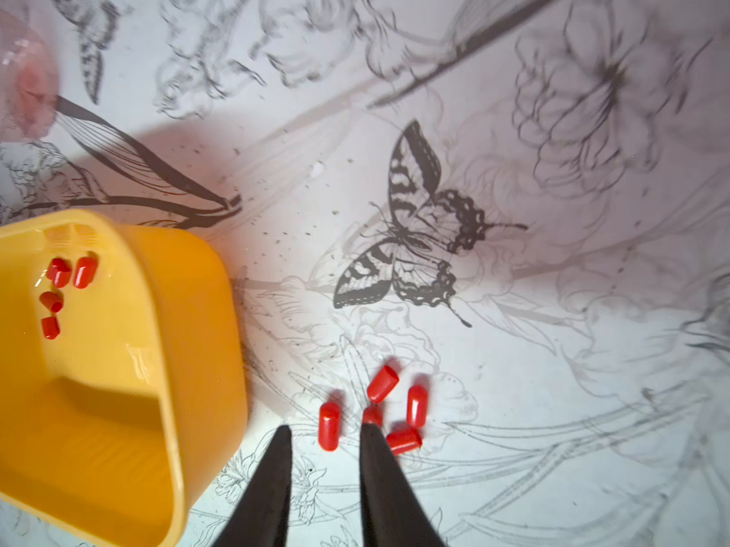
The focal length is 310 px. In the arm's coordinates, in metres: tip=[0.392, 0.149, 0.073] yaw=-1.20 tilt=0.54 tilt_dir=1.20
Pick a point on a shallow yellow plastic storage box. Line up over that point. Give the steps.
Shallow yellow plastic storage box: pixel (98, 418)
Where the gripper would land: (383, 359)
Offset right in the picture ~ -0.245 m
Offset up in the picture ~ -0.090 m
Picture right, in the arm's axes = (cos(yaw), sin(yaw)) = (cos(-1.20), sin(-1.20)) = (0.362, -0.932)
Picture up, in the arm's axes = (-sin(yaw), cos(yaw)) = (0.932, 0.362)
Move = offset right * picture right + offset up * picture up = -0.245 * (0.362, -0.932) + (-0.090) * (0.932, 0.362) = (-0.173, 0.196) m
Target = tip + move = (0.392, 0.149) + (-0.173, 0.196) = (0.219, 0.345) m
Distance to move = sqrt((-0.173)**2 + 0.196**2) = 0.261 m
Lined up before moving (within 0.02 m)? 0.261 >= 0.02, so no
